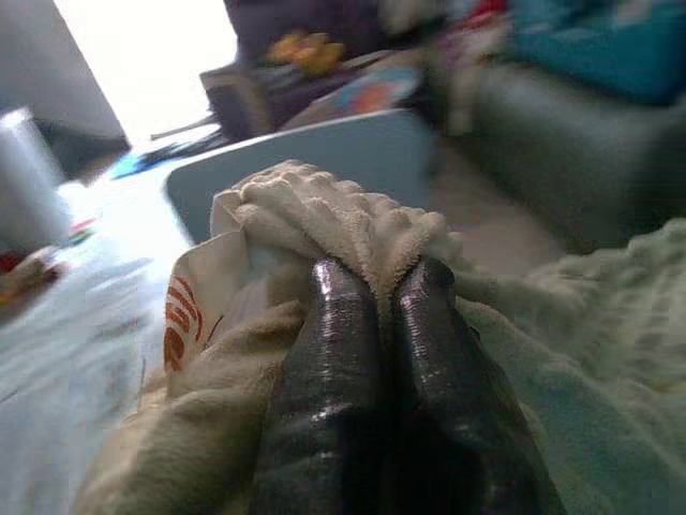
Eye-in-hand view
Input: How far is point (567, 300) from where the picture was taken? Use mm. Leave out the unit.
Output: 134
Input: How far is point (538, 326) from where the picture was taken? Use mm. Leave out the unit.
Output: 128
Input: How far is point (653, 176) from where the picture was taken? Use mm. Leave out the unit.
Output: 829
Input: How far is point (288, 328) from where the picture was taken? Use mm. Leave out the unit.
Output: 96
Input: How far is point (645, 320) from where the picture was taken? Use mm. Leave out the unit.
Output: 143
